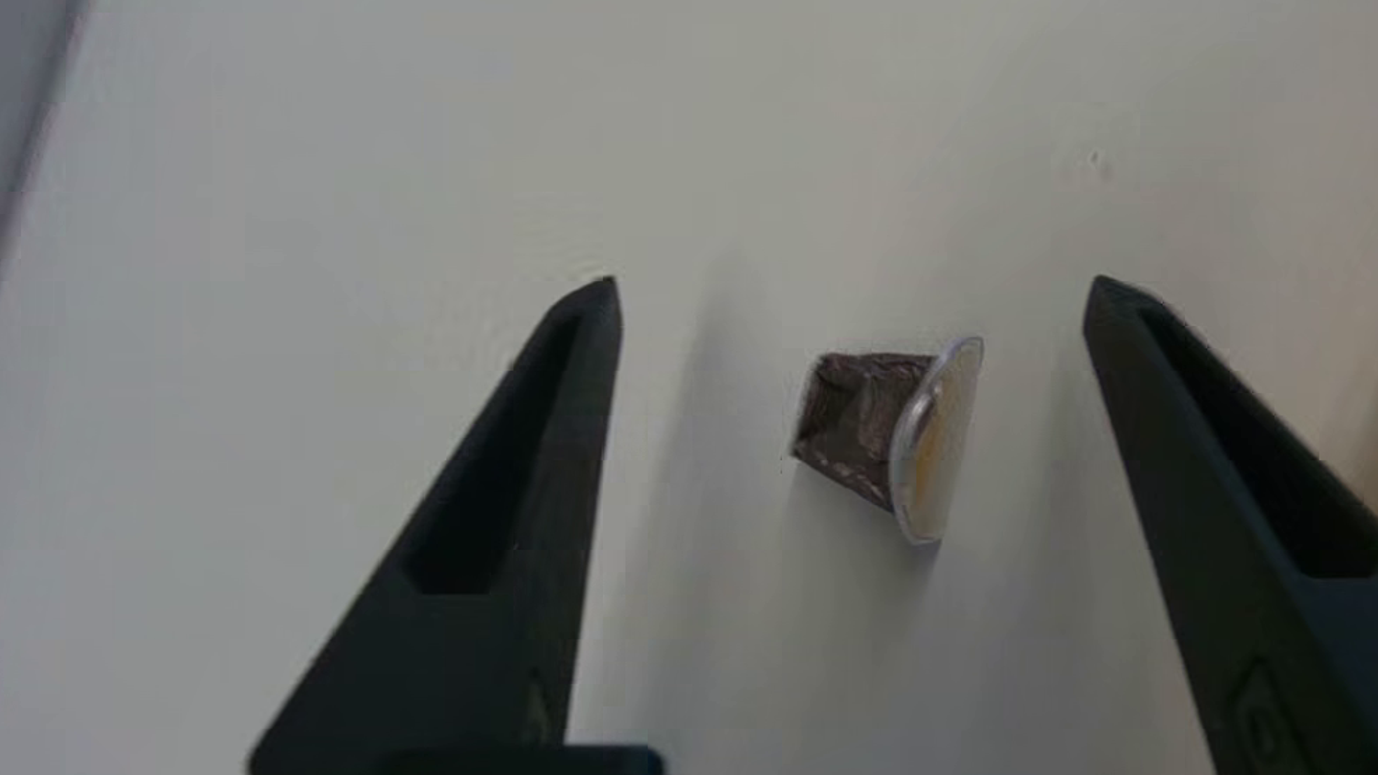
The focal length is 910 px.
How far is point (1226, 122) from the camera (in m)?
0.168
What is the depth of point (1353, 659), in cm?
7.0
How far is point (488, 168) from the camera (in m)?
0.193
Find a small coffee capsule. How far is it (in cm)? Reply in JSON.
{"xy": [887, 437], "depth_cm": 15.0}
